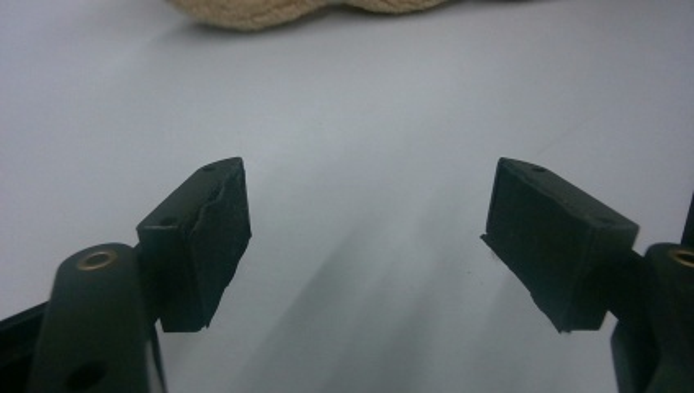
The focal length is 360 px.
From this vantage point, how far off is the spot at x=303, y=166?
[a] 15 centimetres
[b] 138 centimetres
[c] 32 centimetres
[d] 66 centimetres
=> a
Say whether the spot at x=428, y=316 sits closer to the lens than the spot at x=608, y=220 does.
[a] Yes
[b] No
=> b
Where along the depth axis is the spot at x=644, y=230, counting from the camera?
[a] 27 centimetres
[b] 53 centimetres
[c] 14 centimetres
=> c
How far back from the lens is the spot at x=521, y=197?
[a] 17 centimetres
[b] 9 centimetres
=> b
